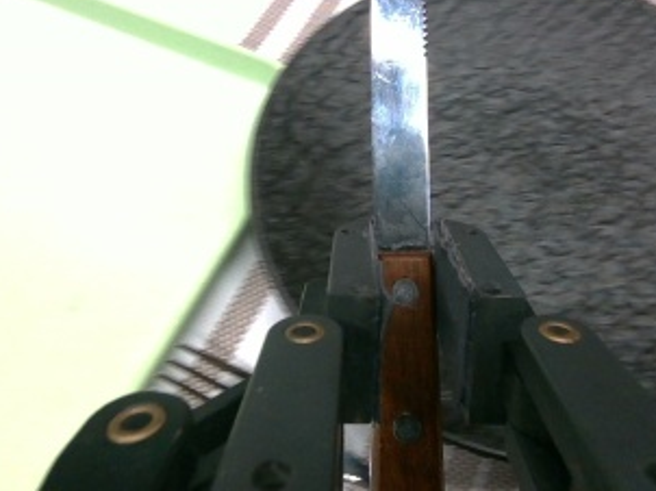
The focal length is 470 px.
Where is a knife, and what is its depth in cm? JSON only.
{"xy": [407, 463], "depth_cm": 8.1}
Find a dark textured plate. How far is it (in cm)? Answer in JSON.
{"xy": [617, 159], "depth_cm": 19.1}
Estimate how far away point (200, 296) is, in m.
0.174
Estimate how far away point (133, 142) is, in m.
0.205
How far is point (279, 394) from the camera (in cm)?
5.6
